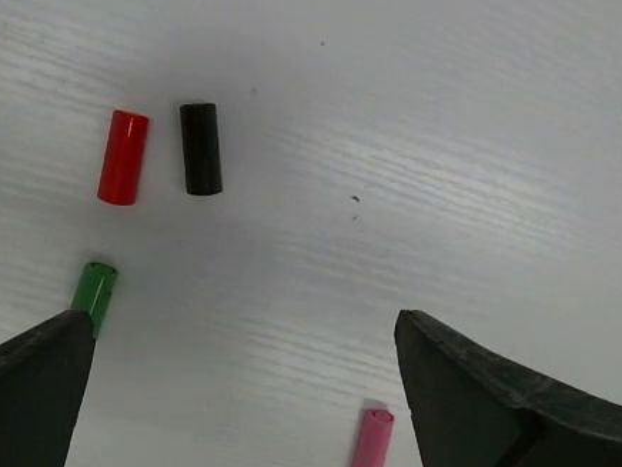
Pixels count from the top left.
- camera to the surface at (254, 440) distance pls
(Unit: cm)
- ~22.2 cm
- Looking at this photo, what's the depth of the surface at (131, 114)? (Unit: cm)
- ~17.9 cm
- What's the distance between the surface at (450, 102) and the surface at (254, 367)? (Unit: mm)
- ~124 mm
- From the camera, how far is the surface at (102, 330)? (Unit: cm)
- ~19.7 cm
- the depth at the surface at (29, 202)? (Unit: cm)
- ~18.2 cm
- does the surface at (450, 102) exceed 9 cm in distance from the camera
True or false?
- true
